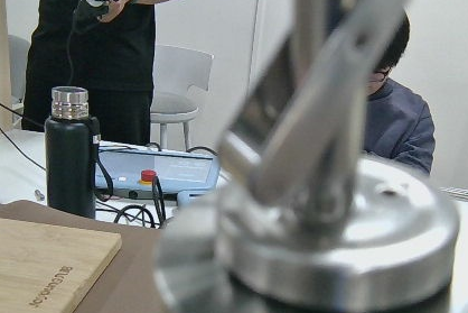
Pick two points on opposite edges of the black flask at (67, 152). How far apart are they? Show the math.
Physical span ≈ 6.9 cm
Edge pixels: (46, 152), (95, 152)
Span in the image = 95 - 46 = 49 px
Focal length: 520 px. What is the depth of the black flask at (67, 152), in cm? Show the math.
Depth = focal length · physical span / span in the image = 520 · 6.9 / 49 = 73.2 cm
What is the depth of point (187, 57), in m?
2.111
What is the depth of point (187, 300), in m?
0.149
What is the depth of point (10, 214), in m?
0.592
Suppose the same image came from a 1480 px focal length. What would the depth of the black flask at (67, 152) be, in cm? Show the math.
Depth = focal length · physical span / span in the image = 1480 · 6.9 / 49 = 208.4 cm
